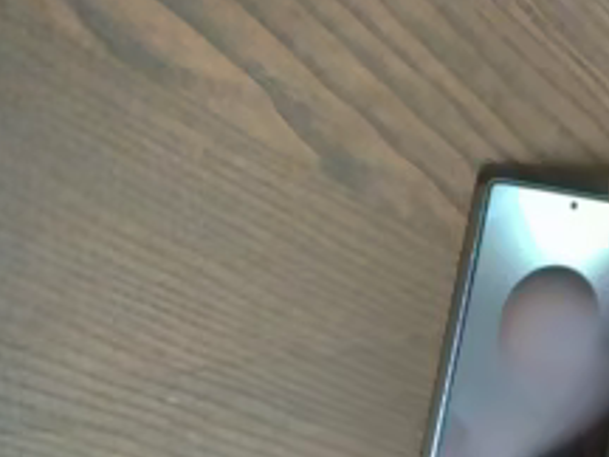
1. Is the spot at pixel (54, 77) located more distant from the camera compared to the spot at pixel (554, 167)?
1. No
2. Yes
1
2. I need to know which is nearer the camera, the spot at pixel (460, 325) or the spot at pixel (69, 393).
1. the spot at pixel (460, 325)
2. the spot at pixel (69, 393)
2
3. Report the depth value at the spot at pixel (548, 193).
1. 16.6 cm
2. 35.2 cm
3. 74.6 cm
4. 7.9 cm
2
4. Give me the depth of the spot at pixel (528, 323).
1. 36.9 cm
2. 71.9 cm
1
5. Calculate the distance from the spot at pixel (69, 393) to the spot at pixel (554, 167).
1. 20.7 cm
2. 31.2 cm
1
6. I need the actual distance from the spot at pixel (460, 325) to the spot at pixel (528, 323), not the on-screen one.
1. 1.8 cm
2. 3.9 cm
2
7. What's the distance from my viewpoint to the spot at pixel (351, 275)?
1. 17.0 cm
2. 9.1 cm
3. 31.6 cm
3
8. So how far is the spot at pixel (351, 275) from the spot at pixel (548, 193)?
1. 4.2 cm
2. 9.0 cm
2
